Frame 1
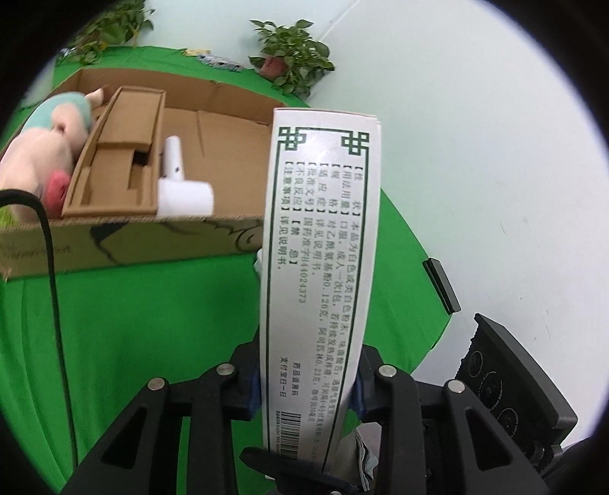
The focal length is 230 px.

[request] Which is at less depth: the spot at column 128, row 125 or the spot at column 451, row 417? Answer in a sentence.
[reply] That would be the spot at column 451, row 417.
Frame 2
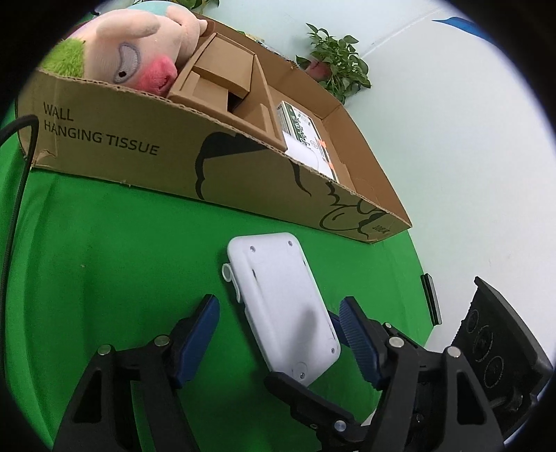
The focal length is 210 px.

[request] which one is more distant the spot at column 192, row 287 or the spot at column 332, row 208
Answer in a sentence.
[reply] The more distant is the spot at column 332, row 208.
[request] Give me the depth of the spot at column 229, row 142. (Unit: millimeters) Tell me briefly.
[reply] Somewhere near 97 mm.
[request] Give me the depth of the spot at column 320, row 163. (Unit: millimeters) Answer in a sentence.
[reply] The camera is 216 mm from the spot at column 320, row 163.
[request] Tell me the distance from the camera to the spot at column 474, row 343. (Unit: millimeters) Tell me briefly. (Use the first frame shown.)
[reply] Roughly 140 mm from the viewpoint.
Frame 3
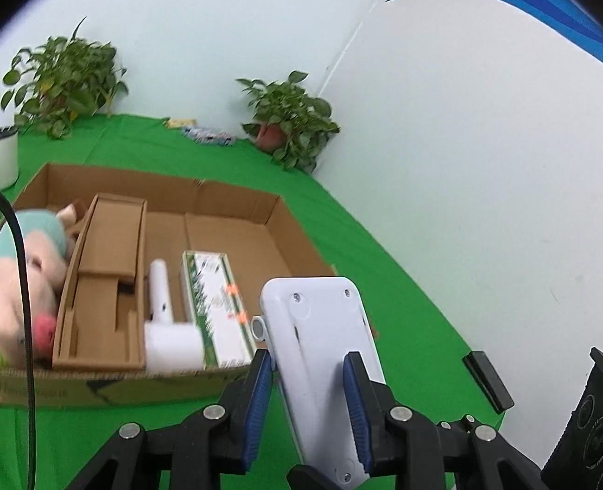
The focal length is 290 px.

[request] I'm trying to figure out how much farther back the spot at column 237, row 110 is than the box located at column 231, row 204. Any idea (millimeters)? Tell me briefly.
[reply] Approximately 638 mm.
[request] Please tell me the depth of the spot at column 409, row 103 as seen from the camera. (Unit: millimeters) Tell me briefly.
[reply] 821 mm, roughly.
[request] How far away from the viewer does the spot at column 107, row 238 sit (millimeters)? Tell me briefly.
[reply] Looks like 280 mm.
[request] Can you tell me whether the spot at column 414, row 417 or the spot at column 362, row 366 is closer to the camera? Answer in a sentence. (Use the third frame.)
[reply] I'd say the spot at column 414, row 417.
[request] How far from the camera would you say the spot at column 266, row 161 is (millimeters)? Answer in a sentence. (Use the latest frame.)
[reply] The spot at column 266, row 161 sits about 1064 mm away.
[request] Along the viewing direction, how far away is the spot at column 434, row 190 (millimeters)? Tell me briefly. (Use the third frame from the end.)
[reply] 626 mm, roughly.
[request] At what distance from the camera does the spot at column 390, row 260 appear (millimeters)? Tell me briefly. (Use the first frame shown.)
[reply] 464 mm from the camera.
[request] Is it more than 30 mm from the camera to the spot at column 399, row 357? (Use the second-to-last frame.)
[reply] yes
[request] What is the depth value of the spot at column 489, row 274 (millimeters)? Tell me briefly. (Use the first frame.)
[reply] Close to 532 mm.
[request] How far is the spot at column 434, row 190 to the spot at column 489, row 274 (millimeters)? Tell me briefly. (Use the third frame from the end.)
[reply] Around 308 mm, point to point.
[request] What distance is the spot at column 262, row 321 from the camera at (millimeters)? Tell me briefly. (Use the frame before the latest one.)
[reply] Around 114 mm.
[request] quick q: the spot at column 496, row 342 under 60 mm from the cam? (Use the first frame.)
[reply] no
